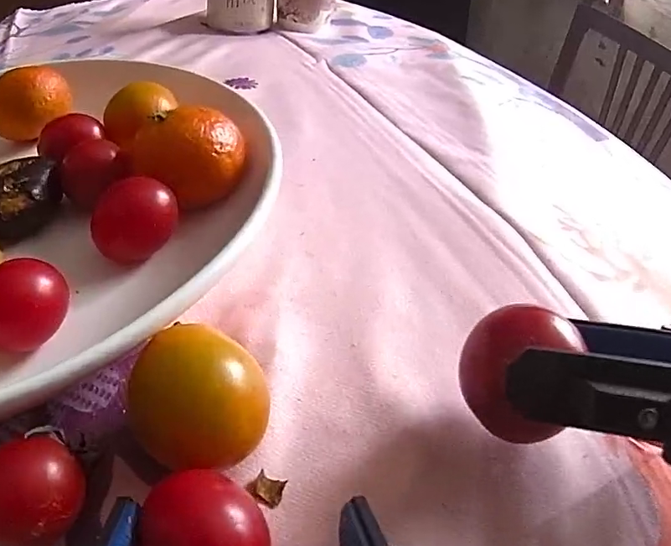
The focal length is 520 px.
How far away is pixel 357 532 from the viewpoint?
0.097 metres

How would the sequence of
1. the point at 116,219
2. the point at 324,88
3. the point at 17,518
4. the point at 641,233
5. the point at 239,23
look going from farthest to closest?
the point at 239,23, the point at 324,88, the point at 641,233, the point at 116,219, the point at 17,518

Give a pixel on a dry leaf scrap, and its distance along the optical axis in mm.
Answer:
(268, 487), 130 mm

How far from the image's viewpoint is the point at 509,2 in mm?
1415

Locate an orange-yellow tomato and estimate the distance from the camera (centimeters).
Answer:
(195, 392), 11.4 centimeters

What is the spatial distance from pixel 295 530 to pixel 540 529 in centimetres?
7.6

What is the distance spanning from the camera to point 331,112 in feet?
1.077

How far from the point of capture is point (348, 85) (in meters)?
0.375

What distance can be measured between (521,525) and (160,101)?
225 millimetres

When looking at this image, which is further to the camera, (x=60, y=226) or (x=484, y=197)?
(x=484, y=197)

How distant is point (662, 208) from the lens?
0.335 m

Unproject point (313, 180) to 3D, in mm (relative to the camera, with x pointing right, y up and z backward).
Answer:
(-10, 46, -257)

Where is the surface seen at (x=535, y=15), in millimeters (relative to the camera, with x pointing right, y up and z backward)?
(637, 811, -1366)

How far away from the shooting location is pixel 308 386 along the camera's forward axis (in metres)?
0.160

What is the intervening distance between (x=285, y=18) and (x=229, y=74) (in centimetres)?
16.9

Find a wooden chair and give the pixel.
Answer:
(639, 81)

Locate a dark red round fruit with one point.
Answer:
(501, 366)

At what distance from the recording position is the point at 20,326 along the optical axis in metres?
0.127

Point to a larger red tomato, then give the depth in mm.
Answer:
(203, 535), 94 mm

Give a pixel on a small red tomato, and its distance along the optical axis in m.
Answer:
[27,491], 0.092 m

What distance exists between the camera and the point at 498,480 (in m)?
0.145

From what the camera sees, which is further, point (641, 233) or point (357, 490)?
point (641, 233)

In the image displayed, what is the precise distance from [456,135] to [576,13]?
0.716 meters
